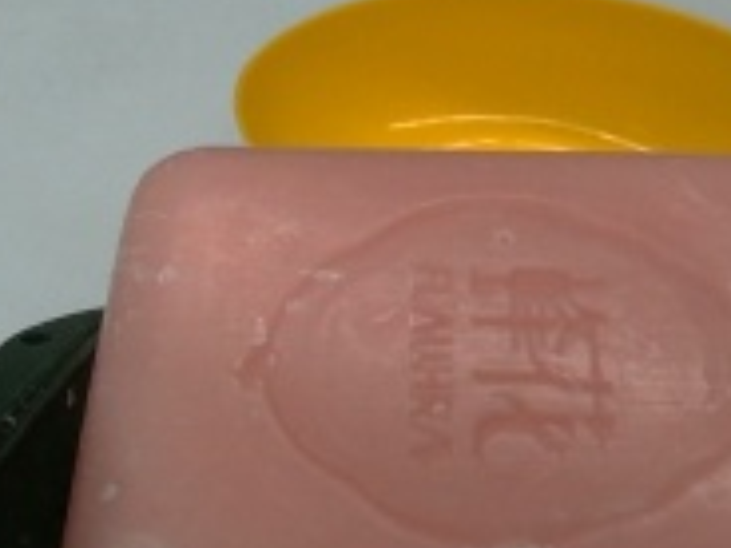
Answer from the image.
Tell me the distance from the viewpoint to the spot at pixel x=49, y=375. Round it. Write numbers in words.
Eight centimetres
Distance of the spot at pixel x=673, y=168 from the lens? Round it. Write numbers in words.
Eight centimetres
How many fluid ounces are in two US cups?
16 fluid ounces
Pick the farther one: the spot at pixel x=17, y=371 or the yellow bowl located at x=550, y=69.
The yellow bowl located at x=550, y=69
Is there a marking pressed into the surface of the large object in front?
Yes, there are characters and letters inside a curved outline pressed into it.
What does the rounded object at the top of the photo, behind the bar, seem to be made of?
It seems to be made of smooth, shiny plastic.
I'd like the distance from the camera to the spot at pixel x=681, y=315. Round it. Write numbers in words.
Eight centimetres
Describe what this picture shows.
A close-up of a pink bar that looks like soap, stamped with characters inside a curved outline, with a shiny yellow rounded object behind it, a dark object at the left and a pale surface in the background.
